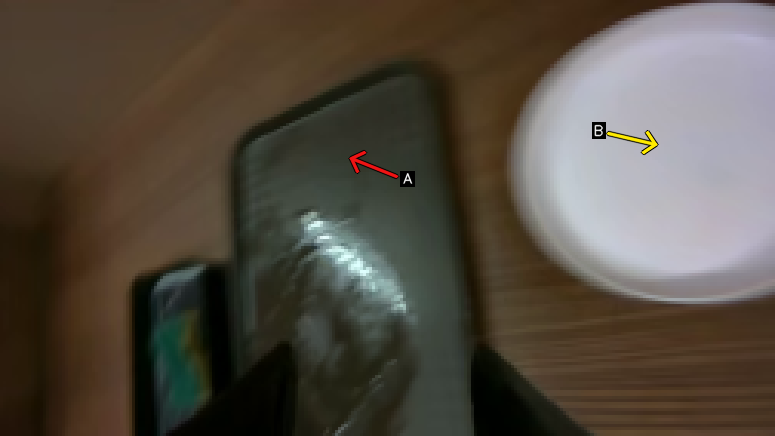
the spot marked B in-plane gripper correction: Right by 19.1 cm, up by 0.3 cm.
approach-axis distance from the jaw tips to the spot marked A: 33.8 cm.
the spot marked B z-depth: 27.6 cm.
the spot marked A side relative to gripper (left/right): Left.
